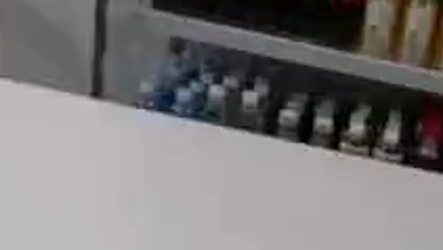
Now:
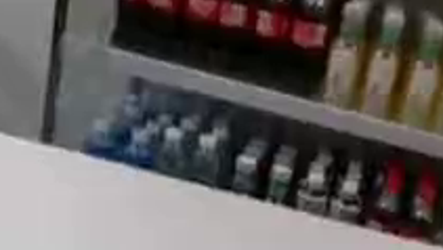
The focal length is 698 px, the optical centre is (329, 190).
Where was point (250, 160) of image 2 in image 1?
[293, 114]
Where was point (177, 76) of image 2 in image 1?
[217, 35]
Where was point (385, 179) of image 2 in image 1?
[425, 127]
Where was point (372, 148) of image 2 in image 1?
[412, 96]
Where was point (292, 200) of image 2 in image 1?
[335, 152]
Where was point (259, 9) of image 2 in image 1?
out of view
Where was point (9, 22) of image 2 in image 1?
out of view
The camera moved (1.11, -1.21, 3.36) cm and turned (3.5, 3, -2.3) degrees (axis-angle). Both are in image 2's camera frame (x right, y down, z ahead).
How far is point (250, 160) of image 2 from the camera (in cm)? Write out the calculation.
In image 1: (293, 114)
Lens distortion: small
Without the rotation = (293, 114) rotated by (-3.5, -3, 2.3) degrees = (259, 155)
Shift in x = 259 - 250 = 9 px, too small to triangulate
Depth by eye ≈ 138.2 cm
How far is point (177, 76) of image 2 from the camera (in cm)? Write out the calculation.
In image 1: (217, 35)
Lens distortion: small
Without the rotation = (217, 35) rotated by (-3.5, -3, 2.3) degrees = (186, 73)
Shift in x = 186 - 177 = 9 px, too small to triangulate
Depth by eye ≈ 131.2 cm
